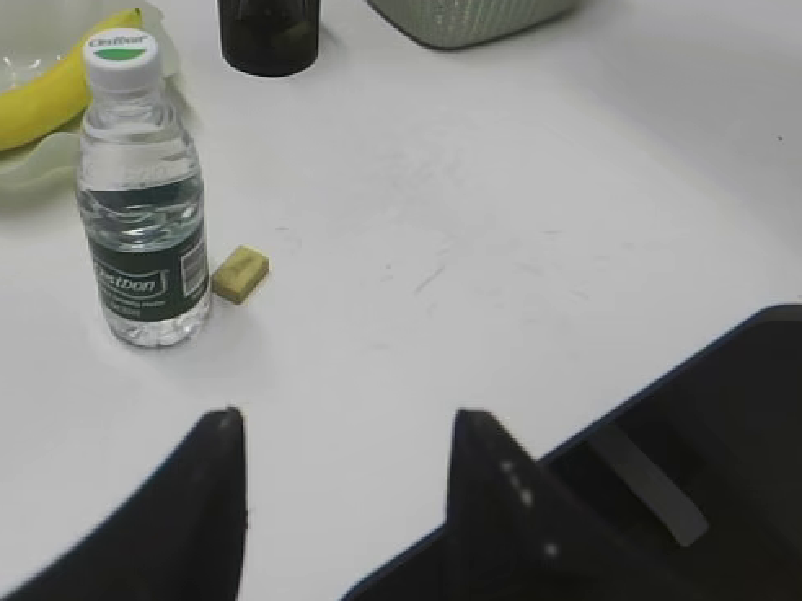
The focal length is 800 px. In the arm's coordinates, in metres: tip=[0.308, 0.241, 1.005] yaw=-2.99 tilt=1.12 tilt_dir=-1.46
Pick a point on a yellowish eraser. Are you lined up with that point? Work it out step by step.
Yellowish eraser: at (246, 266)
Spot straight below the gripper: below the picture
Error right in the picture ≈ -0.035 m
Error up in the picture ≈ 0.250 m
Picture right, in the arm's axes = (cos(yaw), sin(yaw)) = (cos(-2.99), sin(-2.99)) = (-0.989, -0.151)
Picture up, in the arm's axes = (-sin(yaw), cos(yaw)) = (0.151, -0.989)
Move = error right × picture right + error up × picture up = -0.035 × (-0.989, -0.151) + 0.250 × (0.151, -0.989) = (0.072, -0.242) m
Target = tip + move = (0.308, 0.241) + (0.072, -0.242) = (0.380, -0.001) m
Distance to move = √(0.072² + (-0.242)²) = 0.252 m
Lined up (within 0.02 m)? 0.252 ≥ 0.02, so no
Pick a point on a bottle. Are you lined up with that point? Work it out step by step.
Bottle: at (141, 188)
Spot straight below the gripper: below the picture
Error right in the picture ≈ -0.078 m
Error up in the picture ≈ 0.206 m
Picture right, in the arm's axes = (cos(yaw), sin(yaw)) = (cos(-2.99), sin(-2.99)) = (-0.989, -0.151)
Picture up, in the arm's axes = (-sin(yaw), cos(yaw)) = (0.151, -0.989)
Move = error right × picture right + error up × picture up = -0.078 × (-0.989, -0.151) + 0.206 × (0.151, -0.989) = (0.108, -0.192) m
Target = tip + move = (0.308, 0.241) + (0.108, -0.192) = (0.416, 0.049) m
Distance to move = √(0.108² + (-0.192)²) = 0.220 m
Lined up (within 0.02 m)? 0.220 ≥ 0.02, so no
